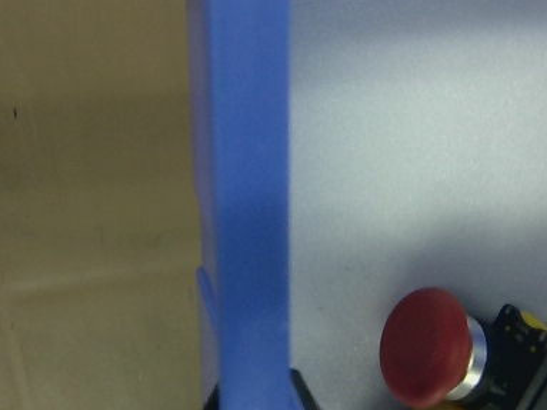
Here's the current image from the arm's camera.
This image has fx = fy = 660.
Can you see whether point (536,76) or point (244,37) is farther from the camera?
Point (536,76).
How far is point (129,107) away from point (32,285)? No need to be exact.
13 cm.
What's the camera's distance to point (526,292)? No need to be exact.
26 cm.
